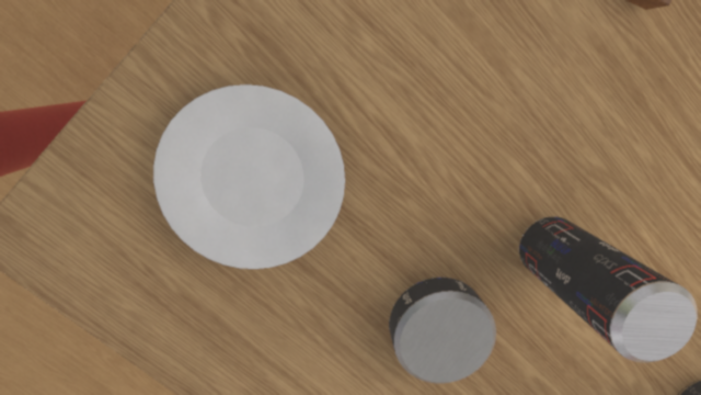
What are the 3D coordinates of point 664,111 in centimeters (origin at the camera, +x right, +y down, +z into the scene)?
(25.5, -7.0, 37.5)

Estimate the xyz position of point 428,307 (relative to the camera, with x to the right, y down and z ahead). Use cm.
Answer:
(6.2, 8.7, 36.5)

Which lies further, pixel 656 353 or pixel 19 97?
pixel 19 97

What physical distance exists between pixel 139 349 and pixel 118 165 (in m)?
0.159

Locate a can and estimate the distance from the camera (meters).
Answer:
(610, 290), 0.279 meters

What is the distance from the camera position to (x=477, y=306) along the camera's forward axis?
36.8cm

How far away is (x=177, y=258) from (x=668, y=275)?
0.429 meters

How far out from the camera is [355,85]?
1.148 ft

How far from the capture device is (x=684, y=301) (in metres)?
0.266

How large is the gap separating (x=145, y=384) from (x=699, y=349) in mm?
1374

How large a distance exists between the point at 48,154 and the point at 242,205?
147mm

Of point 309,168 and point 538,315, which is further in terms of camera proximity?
point 538,315

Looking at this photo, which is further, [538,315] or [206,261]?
[538,315]

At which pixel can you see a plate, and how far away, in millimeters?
(249,177), 358 millimeters

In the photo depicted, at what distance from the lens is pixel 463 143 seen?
0.368m

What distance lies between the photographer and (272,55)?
0.339 metres

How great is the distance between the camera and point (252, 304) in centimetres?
39.0

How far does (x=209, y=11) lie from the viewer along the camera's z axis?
328 millimetres

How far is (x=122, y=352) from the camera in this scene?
39.2 cm
